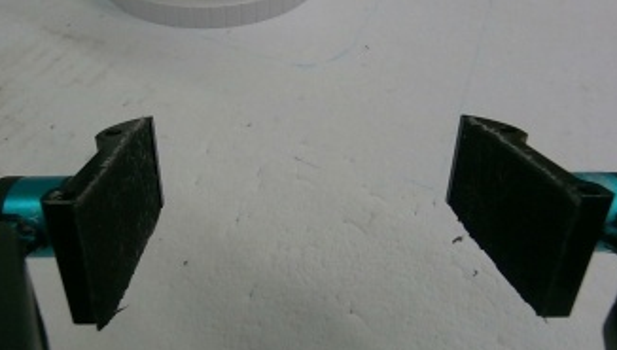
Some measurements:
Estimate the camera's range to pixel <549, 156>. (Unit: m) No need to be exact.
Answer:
The camera is 0.21m from pixel <549, 156>.
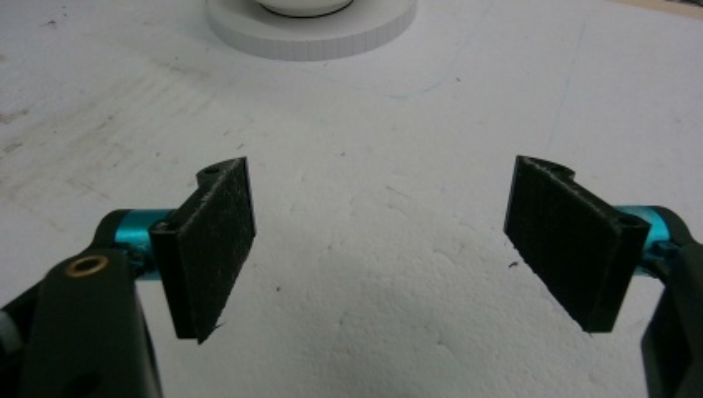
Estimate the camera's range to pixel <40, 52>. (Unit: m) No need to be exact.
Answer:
The camera is 0.26m from pixel <40, 52>.
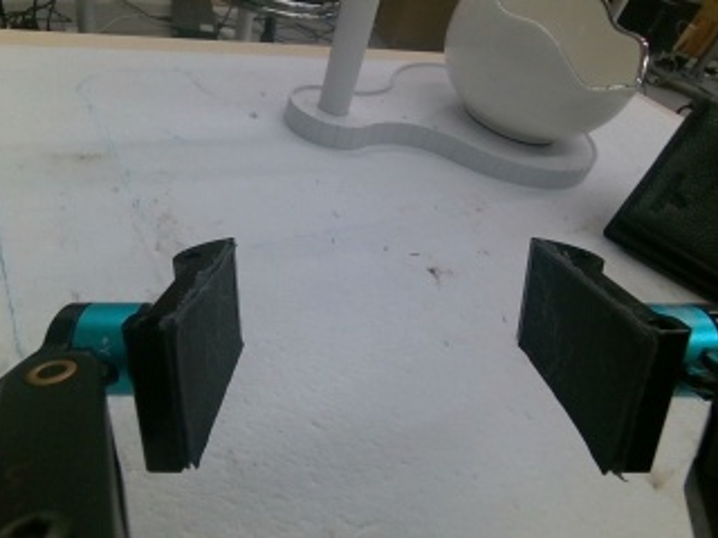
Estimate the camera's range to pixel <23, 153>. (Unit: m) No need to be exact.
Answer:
The camera is 0.22m from pixel <23, 153>.
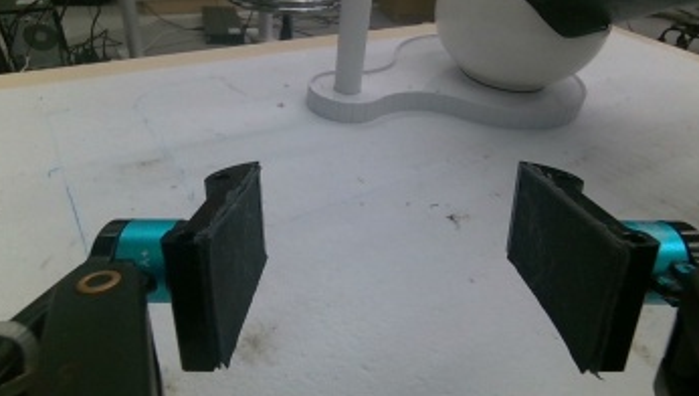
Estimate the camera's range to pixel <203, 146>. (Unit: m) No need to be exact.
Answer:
The camera is 0.27m from pixel <203, 146>.
